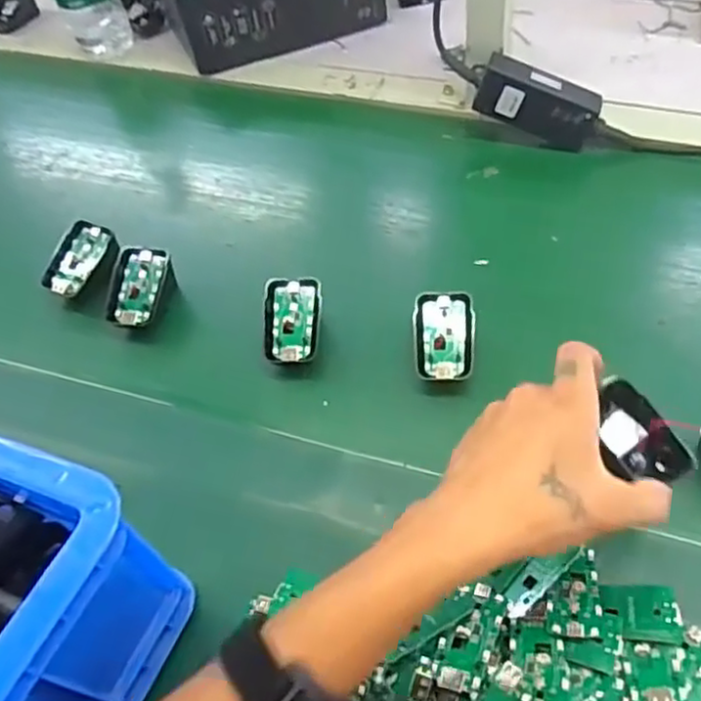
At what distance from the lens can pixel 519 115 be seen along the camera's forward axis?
0.63 metres

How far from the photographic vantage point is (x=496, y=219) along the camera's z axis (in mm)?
667

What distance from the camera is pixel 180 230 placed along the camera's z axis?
2.182 ft

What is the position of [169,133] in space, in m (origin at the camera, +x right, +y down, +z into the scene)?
(-0.235, -0.287, 0.919)

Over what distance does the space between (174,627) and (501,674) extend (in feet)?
0.64

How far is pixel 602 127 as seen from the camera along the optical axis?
627 millimetres

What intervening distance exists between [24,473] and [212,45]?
1.931ft

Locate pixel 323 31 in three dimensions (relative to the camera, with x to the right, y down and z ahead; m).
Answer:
(-0.030, -0.380, 0.809)

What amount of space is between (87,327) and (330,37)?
0.47 m

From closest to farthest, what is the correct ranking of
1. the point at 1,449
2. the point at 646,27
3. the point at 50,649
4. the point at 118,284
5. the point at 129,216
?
the point at 50,649 → the point at 1,449 → the point at 118,284 → the point at 129,216 → the point at 646,27

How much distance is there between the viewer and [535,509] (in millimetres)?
304

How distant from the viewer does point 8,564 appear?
0.35m

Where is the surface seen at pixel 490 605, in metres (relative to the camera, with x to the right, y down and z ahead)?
(0.084, 0.151, 0.391)

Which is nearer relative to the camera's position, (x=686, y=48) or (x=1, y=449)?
(x=1, y=449)

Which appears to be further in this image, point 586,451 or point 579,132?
point 579,132

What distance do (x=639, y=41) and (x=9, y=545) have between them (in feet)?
2.55

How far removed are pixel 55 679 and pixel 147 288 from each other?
32.7cm

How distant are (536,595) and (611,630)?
4.6 centimetres

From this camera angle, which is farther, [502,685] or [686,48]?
[686,48]

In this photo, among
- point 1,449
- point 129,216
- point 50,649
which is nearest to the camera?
point 50,649

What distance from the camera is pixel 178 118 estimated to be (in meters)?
0.90

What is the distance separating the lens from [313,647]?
28.4 centimetres

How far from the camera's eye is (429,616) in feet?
1.28
